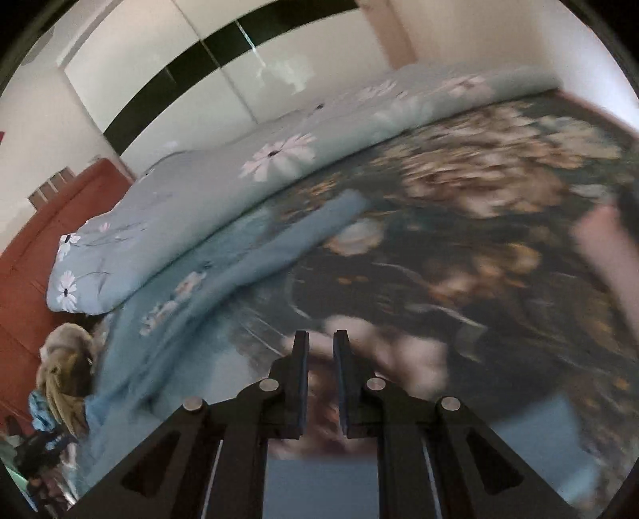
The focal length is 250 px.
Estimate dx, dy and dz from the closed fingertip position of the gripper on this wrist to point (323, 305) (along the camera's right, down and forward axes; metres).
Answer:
(0.005, -0.004, 0.114)

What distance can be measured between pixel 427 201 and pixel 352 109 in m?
0.406

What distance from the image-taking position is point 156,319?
42.4cm

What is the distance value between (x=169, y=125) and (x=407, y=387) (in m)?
1.989

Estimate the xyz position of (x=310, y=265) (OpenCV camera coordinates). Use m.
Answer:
(-0.008, -0.009, 0.294)

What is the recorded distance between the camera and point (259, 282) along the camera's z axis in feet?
1.053

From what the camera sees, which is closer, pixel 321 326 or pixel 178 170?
pixel 321 326

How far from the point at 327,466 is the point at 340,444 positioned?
0.066 ft

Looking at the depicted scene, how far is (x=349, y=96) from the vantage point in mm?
725

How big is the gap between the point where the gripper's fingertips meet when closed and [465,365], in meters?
0.110

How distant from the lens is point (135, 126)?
1218 mm

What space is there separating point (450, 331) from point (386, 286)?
7.6cm

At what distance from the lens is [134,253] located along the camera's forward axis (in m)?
0.623

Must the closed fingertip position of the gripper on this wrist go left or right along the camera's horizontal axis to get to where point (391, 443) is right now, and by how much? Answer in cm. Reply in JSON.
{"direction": "right", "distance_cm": 1.9}

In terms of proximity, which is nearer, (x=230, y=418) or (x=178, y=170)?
(x=230, y=418)

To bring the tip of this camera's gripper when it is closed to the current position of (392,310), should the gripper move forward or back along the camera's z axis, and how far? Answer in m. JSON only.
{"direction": "forward", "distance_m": 0.073}

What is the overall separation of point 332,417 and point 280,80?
71.09 inches

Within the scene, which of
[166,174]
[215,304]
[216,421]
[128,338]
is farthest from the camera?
[166,174]

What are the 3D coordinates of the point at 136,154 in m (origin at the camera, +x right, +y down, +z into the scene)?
(-1.429, -0.934, 1.367)

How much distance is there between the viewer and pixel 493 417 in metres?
0.108

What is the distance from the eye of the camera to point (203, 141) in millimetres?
1457

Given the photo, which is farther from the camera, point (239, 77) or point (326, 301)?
point (239, 77)

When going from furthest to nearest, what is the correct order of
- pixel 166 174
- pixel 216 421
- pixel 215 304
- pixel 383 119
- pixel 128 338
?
pixel 166 174 → pixel 128 338 → pixel 383 119 → pixel 215 304 → pixel 216 421

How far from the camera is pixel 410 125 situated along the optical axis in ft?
1.306

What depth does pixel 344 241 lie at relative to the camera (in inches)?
11.50

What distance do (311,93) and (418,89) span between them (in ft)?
4.160

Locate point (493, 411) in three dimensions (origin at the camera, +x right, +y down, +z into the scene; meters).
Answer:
(0.117, 0.092, 0.111)
